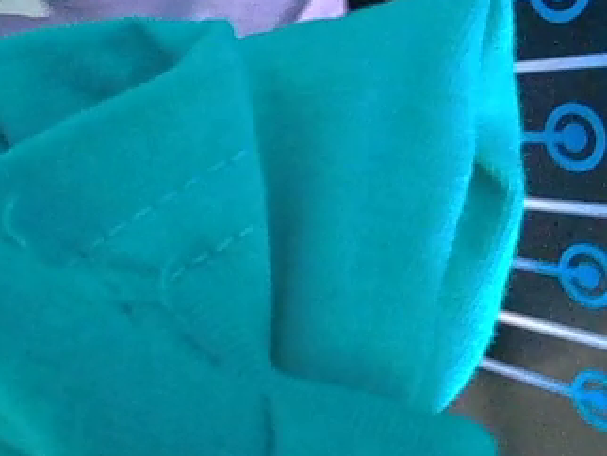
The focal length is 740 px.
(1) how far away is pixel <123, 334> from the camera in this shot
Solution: 7 centimeters
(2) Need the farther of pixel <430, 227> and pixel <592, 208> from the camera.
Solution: Pixel <592, 208>
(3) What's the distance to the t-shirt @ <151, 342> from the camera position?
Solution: 7 centimeters
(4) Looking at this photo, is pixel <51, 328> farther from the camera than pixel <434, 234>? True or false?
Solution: False
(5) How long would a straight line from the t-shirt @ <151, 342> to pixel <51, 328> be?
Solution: 1 centimeter
